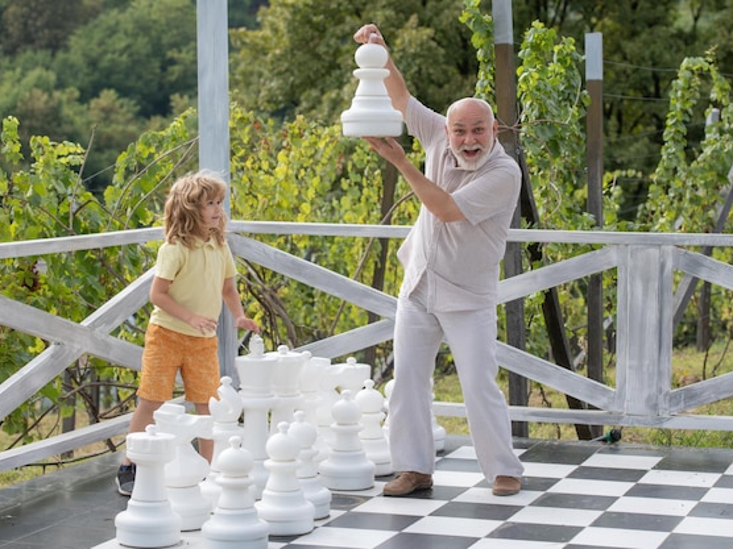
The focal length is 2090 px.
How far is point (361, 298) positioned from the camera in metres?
8.99

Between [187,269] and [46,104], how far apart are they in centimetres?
7099

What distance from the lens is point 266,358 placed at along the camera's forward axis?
23.7ft

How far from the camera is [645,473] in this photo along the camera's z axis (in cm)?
806

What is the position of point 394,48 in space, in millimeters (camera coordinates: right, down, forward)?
(401, -3210, 29565)

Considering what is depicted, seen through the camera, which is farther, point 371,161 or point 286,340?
point 371,161

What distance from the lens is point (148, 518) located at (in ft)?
21.2

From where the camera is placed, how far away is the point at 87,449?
54.1 ft

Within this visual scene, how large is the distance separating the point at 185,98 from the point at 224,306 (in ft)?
215

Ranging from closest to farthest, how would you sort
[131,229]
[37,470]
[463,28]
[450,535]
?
[450,535]
[131,229]
[37,470]
[463,28]

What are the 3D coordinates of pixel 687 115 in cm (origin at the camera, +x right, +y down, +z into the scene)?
(214, -106, 1391)

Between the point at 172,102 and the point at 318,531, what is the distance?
68713mm

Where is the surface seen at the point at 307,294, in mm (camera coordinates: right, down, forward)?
(-376, 127, 13384)

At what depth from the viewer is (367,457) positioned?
7.98m

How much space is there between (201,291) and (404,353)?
2.59 feet

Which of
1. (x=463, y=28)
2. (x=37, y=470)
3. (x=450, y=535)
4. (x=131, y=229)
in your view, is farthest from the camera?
(x=463, y=28)

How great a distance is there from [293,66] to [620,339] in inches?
989

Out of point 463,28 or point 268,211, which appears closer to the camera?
point 268,211

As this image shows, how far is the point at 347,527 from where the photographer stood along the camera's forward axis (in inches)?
271

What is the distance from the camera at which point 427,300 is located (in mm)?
7448

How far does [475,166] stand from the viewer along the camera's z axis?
7.30 meters

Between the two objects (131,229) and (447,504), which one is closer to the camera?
(447,504)

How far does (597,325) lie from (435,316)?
2.48 meters
